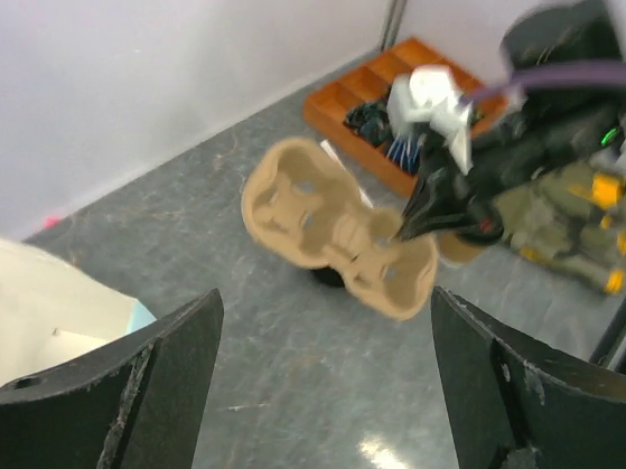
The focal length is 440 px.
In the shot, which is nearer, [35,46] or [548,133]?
[548,133]

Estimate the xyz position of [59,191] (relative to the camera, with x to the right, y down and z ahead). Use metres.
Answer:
(-0.362, -0.061, 0.640)

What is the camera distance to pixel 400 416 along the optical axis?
0.565 metres

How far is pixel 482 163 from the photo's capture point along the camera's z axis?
13.80 inches

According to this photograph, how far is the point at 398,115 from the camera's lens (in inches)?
13.27

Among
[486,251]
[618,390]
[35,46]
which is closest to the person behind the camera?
[618,390]

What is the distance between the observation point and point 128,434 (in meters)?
0.082

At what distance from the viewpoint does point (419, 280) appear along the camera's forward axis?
447 mm

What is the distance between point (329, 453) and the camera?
53.1cm

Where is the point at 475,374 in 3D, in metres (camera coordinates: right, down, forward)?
(0.039, 0.034, 0.104)

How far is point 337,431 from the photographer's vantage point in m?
0.547

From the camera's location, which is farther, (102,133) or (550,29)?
(102,133)

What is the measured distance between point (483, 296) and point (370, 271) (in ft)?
1.029

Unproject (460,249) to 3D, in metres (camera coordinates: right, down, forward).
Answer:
(0.229, 0.023, 0.670)

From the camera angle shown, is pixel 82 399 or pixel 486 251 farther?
pixel 486 251

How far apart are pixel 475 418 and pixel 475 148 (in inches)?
11.81

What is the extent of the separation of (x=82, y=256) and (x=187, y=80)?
0.304 m

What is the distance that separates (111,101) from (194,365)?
1.922 feet

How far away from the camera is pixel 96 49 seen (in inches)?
21.57

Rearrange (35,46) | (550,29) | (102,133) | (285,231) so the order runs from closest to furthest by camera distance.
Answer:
(550,29)
(285,231)
(35,46)
(102,133)

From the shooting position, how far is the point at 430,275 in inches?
17.61

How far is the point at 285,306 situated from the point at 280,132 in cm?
35.0

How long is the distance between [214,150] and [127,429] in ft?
2.422
